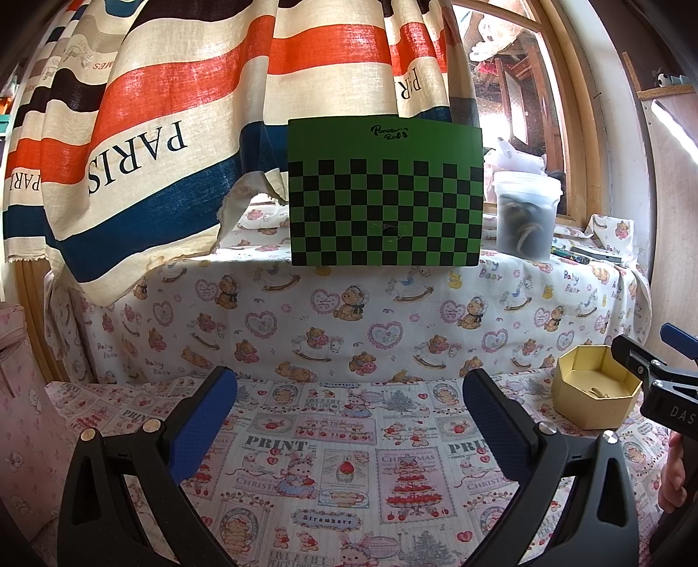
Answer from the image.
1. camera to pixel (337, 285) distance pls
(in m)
0.260
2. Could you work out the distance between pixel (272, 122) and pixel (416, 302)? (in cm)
27.5
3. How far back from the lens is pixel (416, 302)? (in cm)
26.5
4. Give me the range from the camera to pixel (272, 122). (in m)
0.276
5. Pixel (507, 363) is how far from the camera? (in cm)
28.7
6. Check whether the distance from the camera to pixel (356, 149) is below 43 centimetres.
yep
